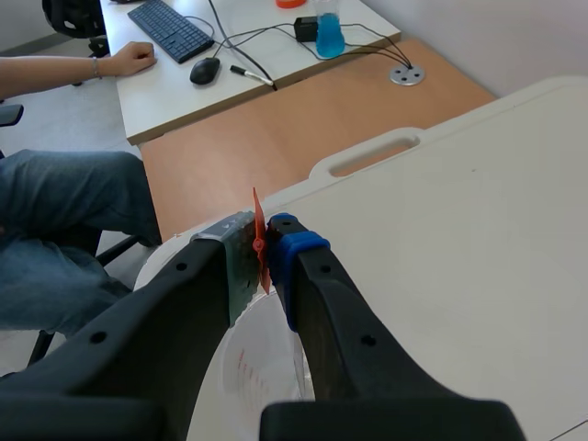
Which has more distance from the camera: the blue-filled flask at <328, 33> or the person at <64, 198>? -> The person
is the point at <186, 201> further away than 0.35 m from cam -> Yes
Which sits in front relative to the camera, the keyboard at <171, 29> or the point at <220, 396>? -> The point at <220, 396>
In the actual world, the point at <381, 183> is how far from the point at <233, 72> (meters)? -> About 0.648 m
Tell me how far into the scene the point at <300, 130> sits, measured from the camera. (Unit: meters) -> About 0.730 m
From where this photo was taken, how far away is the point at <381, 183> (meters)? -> About 0.350 m
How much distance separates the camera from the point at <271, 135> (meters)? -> About 0.735 m
